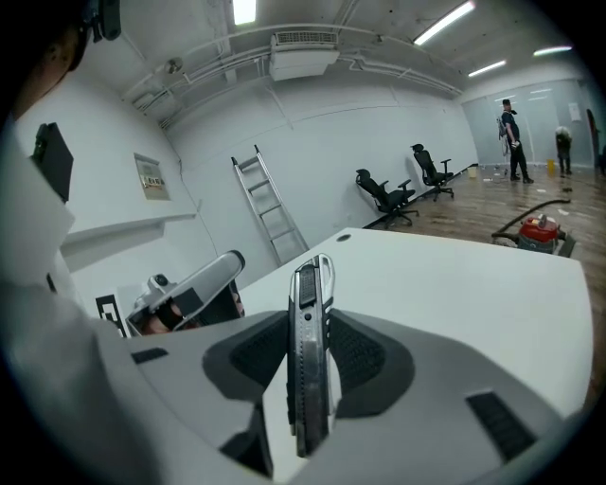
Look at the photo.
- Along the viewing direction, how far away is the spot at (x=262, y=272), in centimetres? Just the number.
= 214.2
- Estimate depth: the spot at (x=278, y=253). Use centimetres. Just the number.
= 214.8
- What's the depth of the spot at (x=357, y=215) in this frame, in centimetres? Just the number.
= 236.3
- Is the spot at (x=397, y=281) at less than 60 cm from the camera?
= yes
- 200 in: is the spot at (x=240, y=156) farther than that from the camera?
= no
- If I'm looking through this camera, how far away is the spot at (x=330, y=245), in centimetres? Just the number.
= 59.4
